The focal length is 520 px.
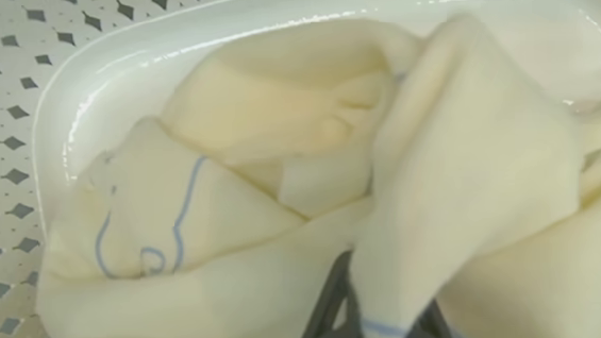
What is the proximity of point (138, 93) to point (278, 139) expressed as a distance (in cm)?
8.6

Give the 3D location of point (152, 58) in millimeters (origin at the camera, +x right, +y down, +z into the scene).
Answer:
(-55, -41, 206)

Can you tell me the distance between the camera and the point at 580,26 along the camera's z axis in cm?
18.1

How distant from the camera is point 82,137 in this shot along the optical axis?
0.210 meters

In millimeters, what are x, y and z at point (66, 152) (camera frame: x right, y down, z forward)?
(-87, -6, 211)

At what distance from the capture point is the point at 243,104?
0.482ft

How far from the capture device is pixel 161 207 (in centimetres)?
14.1

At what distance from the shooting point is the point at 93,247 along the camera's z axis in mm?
152

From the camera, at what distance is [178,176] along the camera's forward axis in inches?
5.58

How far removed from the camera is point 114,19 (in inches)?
7.54

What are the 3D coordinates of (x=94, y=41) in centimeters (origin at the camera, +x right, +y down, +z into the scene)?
(-7.2, -4.4, 19.6)

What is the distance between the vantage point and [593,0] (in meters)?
0.174

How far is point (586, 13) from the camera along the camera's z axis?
0.179 m

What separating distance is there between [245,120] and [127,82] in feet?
0.262
